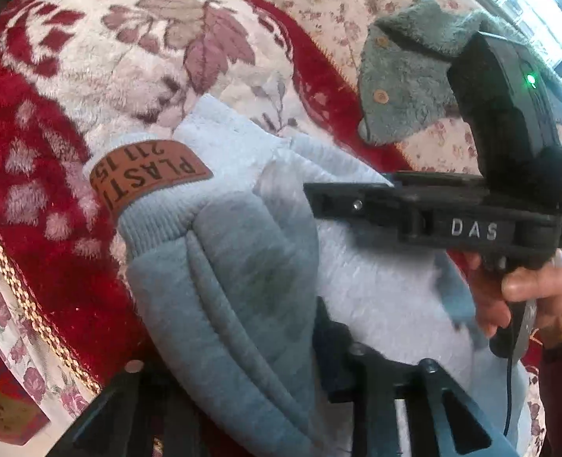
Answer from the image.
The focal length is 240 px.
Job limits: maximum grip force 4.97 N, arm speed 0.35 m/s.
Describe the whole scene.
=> A light grey-blue piece of fabric with a brown patch lies bunched up on a red and cream floral patterned cloth. A hand at the right holds a black gripper device, and another grey-green fabric item lies near the top. Dark gripper fingers are visible at the bottom edge.
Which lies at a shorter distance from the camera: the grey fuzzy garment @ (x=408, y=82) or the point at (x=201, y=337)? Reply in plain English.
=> When the grey fuzzy garment @ (x=408, y=82) and the point at (x=201, y=337) are compared by distance to the camera, the closer is the point at (x=201, y=337).
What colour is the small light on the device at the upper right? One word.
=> Green
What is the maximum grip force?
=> The maximum grip force is 4.97 N.
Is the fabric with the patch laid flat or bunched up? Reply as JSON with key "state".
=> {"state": "bunched up"}
